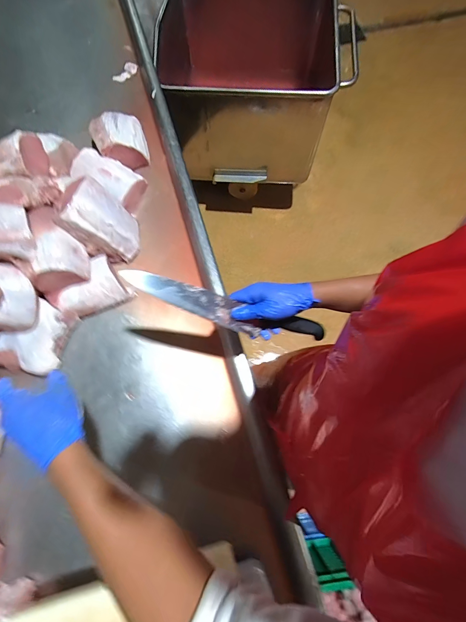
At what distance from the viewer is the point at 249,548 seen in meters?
0.549

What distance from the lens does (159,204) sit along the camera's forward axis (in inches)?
30.61

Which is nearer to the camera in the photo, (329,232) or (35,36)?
(35,36)

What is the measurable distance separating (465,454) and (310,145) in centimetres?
142.1

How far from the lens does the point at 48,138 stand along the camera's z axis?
73.3cm

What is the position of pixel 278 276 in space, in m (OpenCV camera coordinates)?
(0.260, -0.199, 1.709)

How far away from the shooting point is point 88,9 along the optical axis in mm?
995

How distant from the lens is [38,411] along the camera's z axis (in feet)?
1.164

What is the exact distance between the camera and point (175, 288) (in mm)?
477

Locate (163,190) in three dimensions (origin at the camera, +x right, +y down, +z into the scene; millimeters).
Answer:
(-180, -313, 777)

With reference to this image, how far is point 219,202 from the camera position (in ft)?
5.661

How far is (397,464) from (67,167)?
88.9 centimetres

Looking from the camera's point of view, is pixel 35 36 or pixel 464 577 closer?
pixel 464 577

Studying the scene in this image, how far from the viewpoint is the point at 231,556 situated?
1.329 ft

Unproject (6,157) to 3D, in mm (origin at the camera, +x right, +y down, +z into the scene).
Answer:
(-473, -320, 622)

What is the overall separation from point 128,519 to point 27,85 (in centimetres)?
114.2

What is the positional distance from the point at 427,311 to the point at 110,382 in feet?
1.969

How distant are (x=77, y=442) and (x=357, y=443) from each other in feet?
0.964

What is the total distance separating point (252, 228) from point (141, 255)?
1097mm

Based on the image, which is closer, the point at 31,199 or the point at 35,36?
the point at 31,199

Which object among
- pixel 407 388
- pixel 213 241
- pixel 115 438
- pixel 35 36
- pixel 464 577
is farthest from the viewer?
pixel 213 241

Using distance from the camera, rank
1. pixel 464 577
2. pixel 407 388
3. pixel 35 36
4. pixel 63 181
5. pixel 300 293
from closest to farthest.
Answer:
pixel 464 577 < pixel 407 388 < pixel 300 293 < pixel 63 181 < pixel 35 36

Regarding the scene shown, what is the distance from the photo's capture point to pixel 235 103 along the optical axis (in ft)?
3.710
